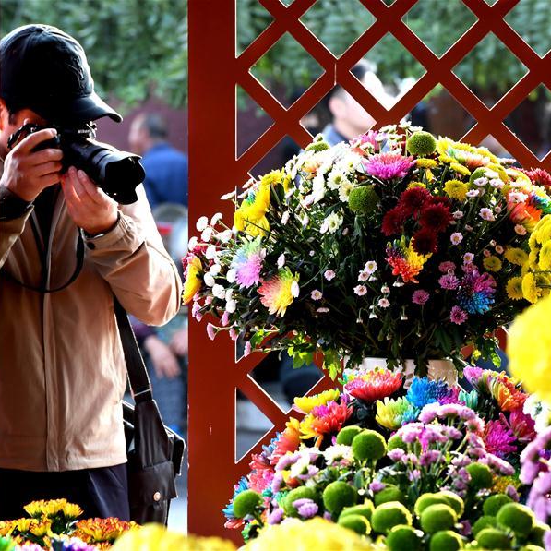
| the man holding camera at 65,287 camera range | 2.9 m |
| distance between the man holding camera at 65,287 and the black shoulder bag at 147,439 | 0.3 m |
| the camera at 92,159 distance from viewpoint | 2.8 m |
